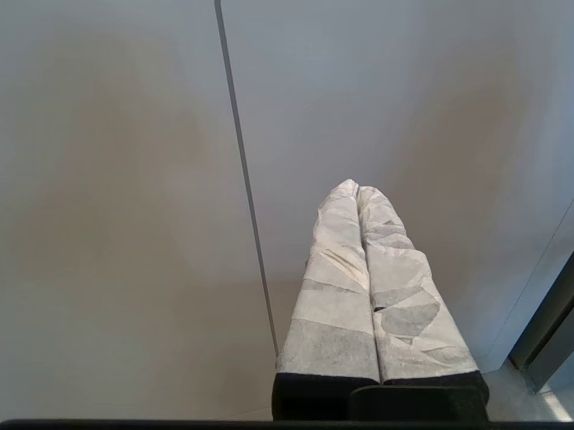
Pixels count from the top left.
Estimate the distance from the camera to the point at [489, 357].
About 840 mm

Who's farther from the camera here, the point at [408, 204] or the pale cabinet door seen at [119, 209]? It may not be in the frame, in which case answer "null".
The point at [408, 204]

Of the point at [65, 165] and the point at [464, 149], which sits deeper in the scene?
The point at [464, 149]

